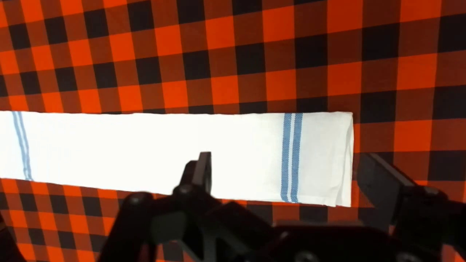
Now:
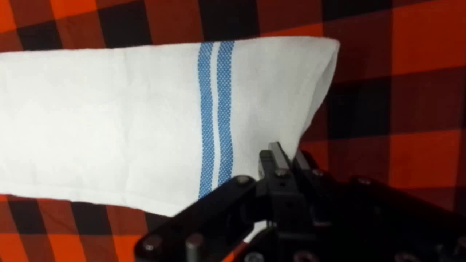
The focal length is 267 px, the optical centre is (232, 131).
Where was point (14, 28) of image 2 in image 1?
[187, 107]
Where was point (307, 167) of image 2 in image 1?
on the gripper
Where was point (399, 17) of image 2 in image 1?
[399, 125]
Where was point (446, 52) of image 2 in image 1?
[421, 143]
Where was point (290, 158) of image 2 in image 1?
on the gripper
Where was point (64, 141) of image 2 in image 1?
hidden
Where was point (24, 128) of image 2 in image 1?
[183, 160]
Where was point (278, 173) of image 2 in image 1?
on the gripper
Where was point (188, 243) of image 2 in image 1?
on the gripper
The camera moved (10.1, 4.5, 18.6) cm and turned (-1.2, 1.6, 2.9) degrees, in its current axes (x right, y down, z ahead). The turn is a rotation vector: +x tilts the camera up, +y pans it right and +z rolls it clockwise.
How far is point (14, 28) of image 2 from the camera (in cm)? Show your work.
Same point in image 1: (187, 107)
Lens distortion: small
With the camera's turn undone = (187, 107) rotated by (1.2, -1.6, -2.9) degrees = (178, 104)
Parallax in x = 178 - 14 = 164 px
Pixels from centre = 178 - 232 = -54 px
Depth = (focal length · move right - pixels from centre · move ahead) / parallax = (267 · 10.1 - (-54) · 18.6) / 164 = (2696.7 - (-1004.4)) / 164 = 3701.1 / 164 = 22.6 cm
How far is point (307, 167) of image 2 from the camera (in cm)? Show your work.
Same point in image 1: it moves with the camera, so can't triangulate
Estimated depth ≈ 13.8 cm
